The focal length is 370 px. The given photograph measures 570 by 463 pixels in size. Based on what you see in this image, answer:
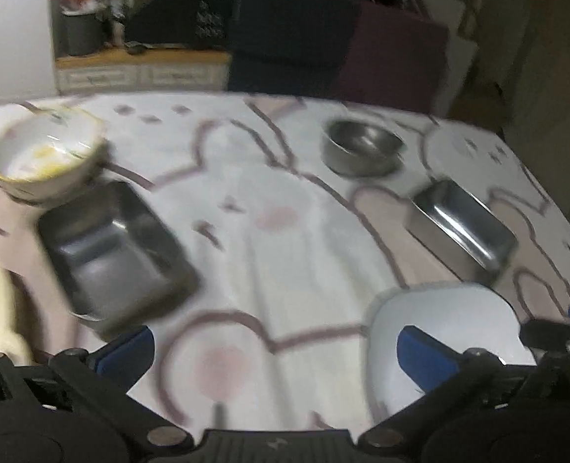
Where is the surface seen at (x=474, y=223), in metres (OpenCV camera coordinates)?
(0.244, -0.011, 0.433)

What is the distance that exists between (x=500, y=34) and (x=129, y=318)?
328.9 centimetres

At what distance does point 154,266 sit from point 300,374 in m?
0.160

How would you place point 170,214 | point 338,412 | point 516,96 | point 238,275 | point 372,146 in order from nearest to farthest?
point 338,412
point 238,275
point 170,214
point 372,146
point 516,96

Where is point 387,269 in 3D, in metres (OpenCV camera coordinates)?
(0.107, 0.040, 0.376)

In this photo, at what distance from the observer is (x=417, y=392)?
0.285 m

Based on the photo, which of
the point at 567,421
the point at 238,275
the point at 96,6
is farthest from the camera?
the point at 96,6

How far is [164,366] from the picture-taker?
26.0 centimetres

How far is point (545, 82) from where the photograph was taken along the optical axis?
7.166 ft

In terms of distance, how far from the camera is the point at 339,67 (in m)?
1.157

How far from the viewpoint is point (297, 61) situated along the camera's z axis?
1.124 metres

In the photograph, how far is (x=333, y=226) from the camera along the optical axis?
15.87 inches

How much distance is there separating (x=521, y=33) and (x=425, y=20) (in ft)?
4.626

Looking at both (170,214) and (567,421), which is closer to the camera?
(567,421)

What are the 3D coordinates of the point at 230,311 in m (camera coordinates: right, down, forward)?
(-0.046, 0.068, 0.306)

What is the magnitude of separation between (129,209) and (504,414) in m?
0.346

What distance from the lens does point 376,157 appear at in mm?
445

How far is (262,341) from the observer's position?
293 millimetres

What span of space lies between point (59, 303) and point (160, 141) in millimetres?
253

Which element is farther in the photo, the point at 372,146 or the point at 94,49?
the point at 94,49

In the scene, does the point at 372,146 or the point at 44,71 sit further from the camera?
the point at 44,71

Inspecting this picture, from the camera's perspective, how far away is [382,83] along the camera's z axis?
6.385ft

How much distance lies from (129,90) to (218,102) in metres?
1.679
